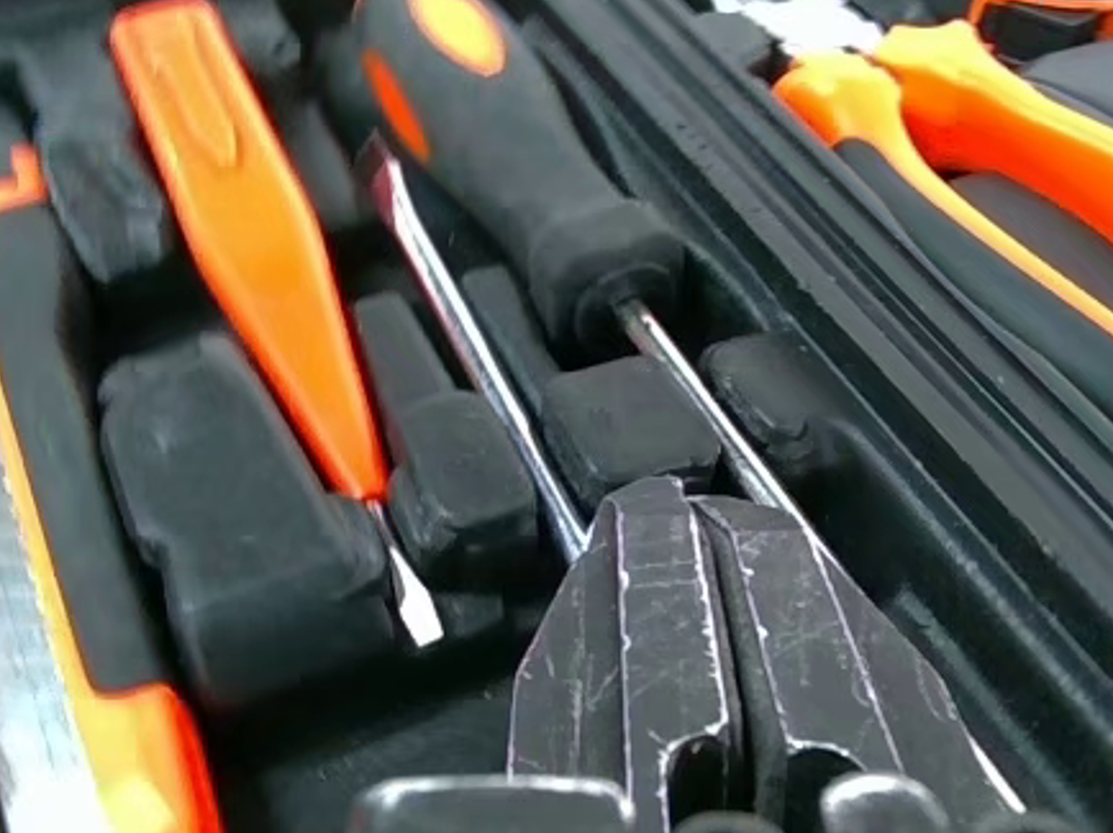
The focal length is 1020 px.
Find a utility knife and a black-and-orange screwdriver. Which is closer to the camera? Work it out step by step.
Utility knife: at (26, 575), depth ≈ 11.7 cm
Black-and-orange screwdriver: at (488, 124), depth ≈ 15.5 cm
Compare the depths: 11.7 < 15.5
Answer: utility knife
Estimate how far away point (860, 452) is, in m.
0.130
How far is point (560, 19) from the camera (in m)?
0.175
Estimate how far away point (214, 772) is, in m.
0.112
